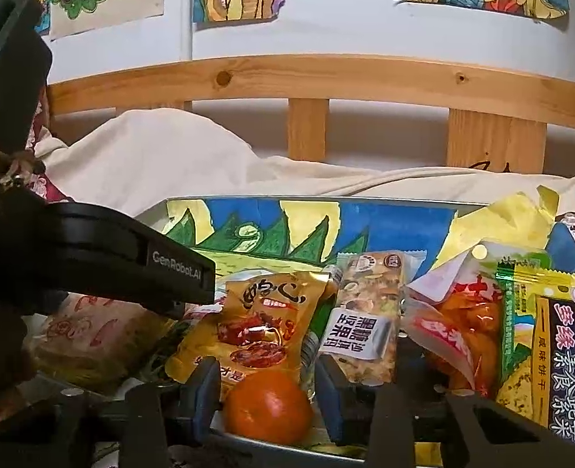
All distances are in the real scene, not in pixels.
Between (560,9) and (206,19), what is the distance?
1.620ft

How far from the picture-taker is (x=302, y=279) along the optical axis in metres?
0.240

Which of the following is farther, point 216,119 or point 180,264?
point 216,119

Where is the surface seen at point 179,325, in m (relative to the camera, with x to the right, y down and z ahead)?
(-0.056, 0.047, 0.207)

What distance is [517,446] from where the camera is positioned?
0.200 feet

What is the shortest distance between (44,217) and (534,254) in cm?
21.2

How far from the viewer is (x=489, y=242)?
0.196 metres

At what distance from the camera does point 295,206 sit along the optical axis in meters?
0.372

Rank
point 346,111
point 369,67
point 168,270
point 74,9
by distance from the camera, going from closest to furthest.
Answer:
1. point 168,270
2. point 369,67
3. point 346,111
4. point 74,9

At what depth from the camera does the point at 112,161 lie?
0.453 meters

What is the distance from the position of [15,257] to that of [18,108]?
0.139 ft

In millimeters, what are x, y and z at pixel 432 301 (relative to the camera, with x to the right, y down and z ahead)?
(70, 32, 190)

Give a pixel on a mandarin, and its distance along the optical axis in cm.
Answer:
[268, 409], 13.8 cm

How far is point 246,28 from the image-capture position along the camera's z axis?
1.747 feet

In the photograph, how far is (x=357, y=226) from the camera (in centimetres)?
34.5

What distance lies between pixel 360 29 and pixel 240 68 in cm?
16.5

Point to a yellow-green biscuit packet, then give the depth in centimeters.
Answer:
(557, 350), 14.3 centimeters

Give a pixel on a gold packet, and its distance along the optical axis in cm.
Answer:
[263, 323], 20.5 cm

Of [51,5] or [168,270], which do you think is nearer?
[168,270]

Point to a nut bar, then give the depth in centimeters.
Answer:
(365,323), 18.9 centimeters

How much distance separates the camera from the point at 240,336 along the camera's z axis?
200mm
